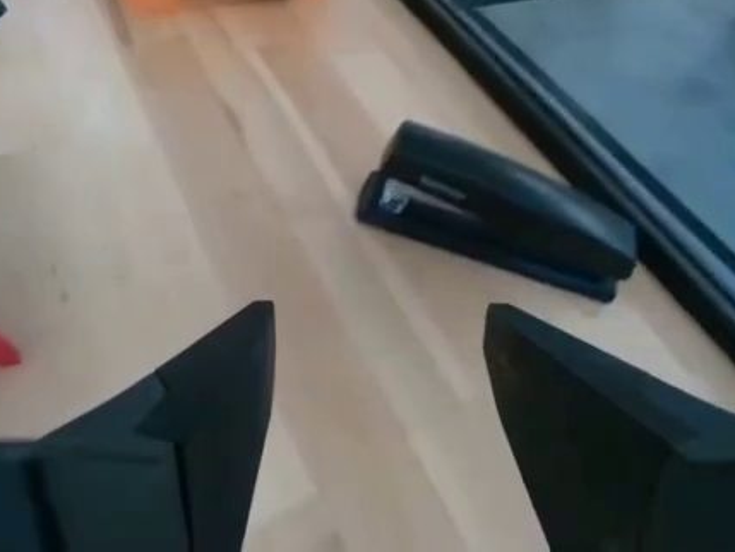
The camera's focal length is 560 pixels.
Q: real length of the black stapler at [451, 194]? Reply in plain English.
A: In the real world, the longest dimension of the black stapler at [451, 194] is about 145 millimetres.
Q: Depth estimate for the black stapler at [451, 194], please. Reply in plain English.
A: In this image, the depth of the black stapler at [451, 194] is roughly 295 millimetres.
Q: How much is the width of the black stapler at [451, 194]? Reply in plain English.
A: From the image, the width of the black stapler at [451, 194] is estimated at 57 millimetres.
